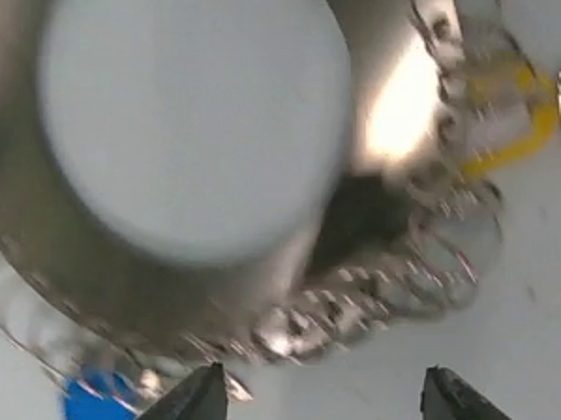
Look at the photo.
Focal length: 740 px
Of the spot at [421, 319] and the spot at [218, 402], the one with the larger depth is the spot at [421, 319].
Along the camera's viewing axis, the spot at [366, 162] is 195 millimeters out.
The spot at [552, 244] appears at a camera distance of 186 millimeters.
